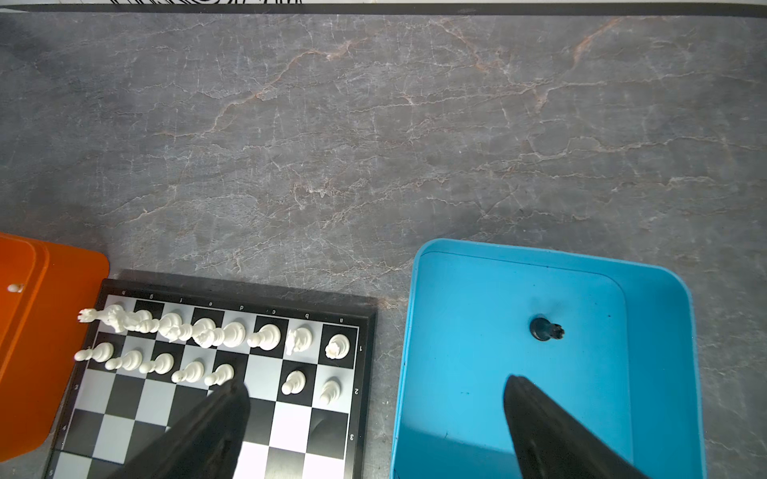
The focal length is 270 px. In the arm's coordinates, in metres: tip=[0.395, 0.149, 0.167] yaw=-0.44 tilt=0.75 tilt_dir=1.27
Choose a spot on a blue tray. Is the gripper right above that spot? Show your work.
Blue tray: at (619, 371)
Spot straight below the gripper: (393, 345)
Offset right in the image: about 0.183 m
Offset up in the image: about -0.019 m
Image right, in the arm's axes = (cos(yaw), sin(yaw)) = (cos(-0.44), sin(-0.44)) = (0.905, -0.426)
Image up, in the arm's axes = (-sin(yaw), cos(yaw)) = (0.426, 0.905)
Move = offset right * image right + offset up * image up = 0.183 * (0.905, -0.426) + (-0.019) * (0.426, 0.905) = (0.158, -0.095) m
Target = tip + move = (0.395, 0.149) + (0.158, -0.095) = (0.553, 0.054) m
Distance to move = sqrt(0.158^2 + (-0.095)^2) = 0.184 m
Lined up (within 0.02 m)? 0.184 >= 0.02, so no
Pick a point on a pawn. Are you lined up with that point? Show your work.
Pawn: at (102, 351)
Spot straight below the gripper: (393, 345)
Offset right in the image: about -0.264 m
Offset up in the image: about -0.004 m
Image right, in the arm's axes = (cos(yaw), sin(yaw)) = (cos(-0.44), sin(-0.44)) = (0.905, -0.426)
Image up, in the arm's axes = (-sin(yaw), cos(yaw)) = (0.426, 0.905)
Move = offset right * image right + offset up * image up = -0.264 * (0.905, -0.426) + (-0.004) * (0.426, 0.905) = (-0.241, 0.109) m
Target = tip + move = (0.395, 0.149) + (-0.241, 0.109) = (0.154, 0.258) m
Distance to move = sqrt((-0.241)^2 + 0.109^2) = 0.265 m
Lined up (within 0.02 m)? 0.265 >= 0.02, so no
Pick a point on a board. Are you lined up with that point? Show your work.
Board: at (124, 406)
Spot straight below the gripper: (393, 345)
Offset right in the image: about -0.240 m
Offset up in the image: about -0.048 m
Image right, in the arm's axes = (cos(yaw), sin(yaw)) = (cos(-0.44), sin(-0.44)) = (0.905, -0.426)
Image up, in the arm's axes = (-sin(yaw), cos(yaw)) = (0.426, 0.905)
Move = offset right * image right + offset up * image up = -0.240 * (0.905, -0.426) + (-0.048) * (0.426, 0.905) = (-0.238, 0.059) m
Target = tip + move = (0.395, 0.149) + (-0.238, 0.059) = (0.157, 0.208) m
Distance to move = sqrt((-0.238)^2 + 0.059^2) = 0.245 m
Lined up (within 0.02 m)? 0.245 >= 0.02, so no
